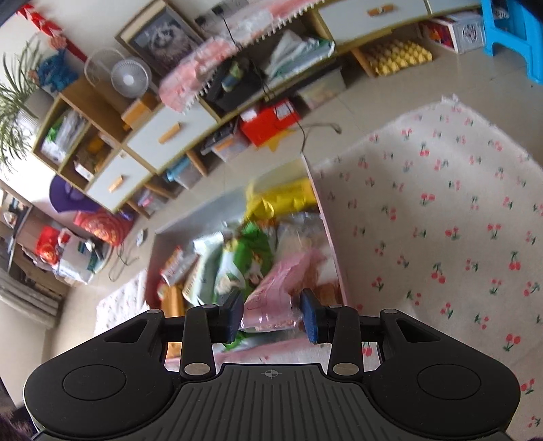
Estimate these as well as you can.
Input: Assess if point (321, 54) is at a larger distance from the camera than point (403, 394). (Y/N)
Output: Y
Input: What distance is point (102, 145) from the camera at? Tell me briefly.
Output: Depth: 99.7 centimetres.
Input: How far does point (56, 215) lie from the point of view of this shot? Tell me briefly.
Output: Close to 136.6 centimetres.
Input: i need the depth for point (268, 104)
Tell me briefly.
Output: Maybe 89.7 centimetres.
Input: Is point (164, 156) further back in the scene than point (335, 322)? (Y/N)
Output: Y
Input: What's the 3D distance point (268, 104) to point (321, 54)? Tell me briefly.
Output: Looks like 29.1 centimetres.
